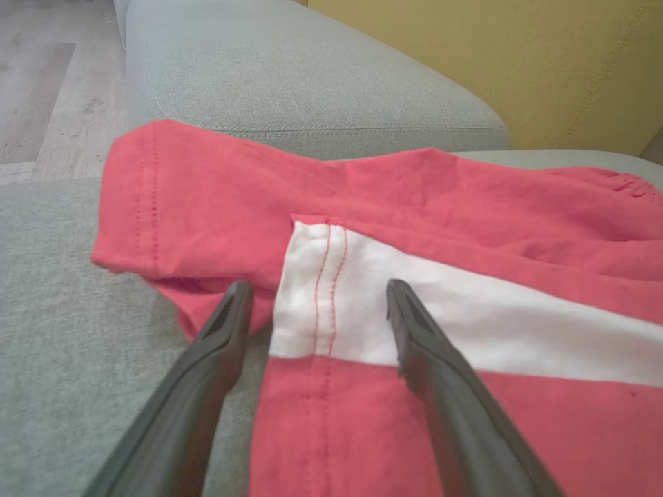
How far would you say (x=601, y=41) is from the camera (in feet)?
1.627

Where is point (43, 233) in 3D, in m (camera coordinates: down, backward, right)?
(-0.007, -0.142, -0.127)

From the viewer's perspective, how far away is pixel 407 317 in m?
0.088

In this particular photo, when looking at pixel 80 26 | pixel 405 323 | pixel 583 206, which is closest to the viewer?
pixel 405 323

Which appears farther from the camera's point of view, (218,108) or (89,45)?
(89,45)

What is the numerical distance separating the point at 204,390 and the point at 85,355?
0.059 metres

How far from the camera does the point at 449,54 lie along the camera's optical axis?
0.717 metres

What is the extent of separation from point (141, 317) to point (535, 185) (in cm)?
19.2

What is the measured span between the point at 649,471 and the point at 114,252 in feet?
0.555

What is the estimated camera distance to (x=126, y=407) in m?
0.089

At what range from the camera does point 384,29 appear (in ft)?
2.937

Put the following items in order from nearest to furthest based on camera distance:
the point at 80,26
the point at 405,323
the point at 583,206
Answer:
the point at 405,323 < the point at 583,206 < the point at 80,26

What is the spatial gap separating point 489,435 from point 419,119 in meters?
0.472

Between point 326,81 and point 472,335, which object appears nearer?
point 472,335

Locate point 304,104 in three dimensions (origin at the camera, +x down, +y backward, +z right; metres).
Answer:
(-0.172, -0.411, -0.032)

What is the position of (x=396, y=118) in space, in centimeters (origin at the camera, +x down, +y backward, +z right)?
(-17.1, -45.7, 8.6)

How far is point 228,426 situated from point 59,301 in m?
0.078

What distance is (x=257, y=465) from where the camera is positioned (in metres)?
0.077

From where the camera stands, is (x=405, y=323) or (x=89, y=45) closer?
(x=405, y=323)

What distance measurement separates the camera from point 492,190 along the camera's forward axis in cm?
18.4

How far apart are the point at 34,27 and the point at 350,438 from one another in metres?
2.571

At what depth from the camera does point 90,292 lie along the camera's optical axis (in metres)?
0.119

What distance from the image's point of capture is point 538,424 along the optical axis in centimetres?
9.2
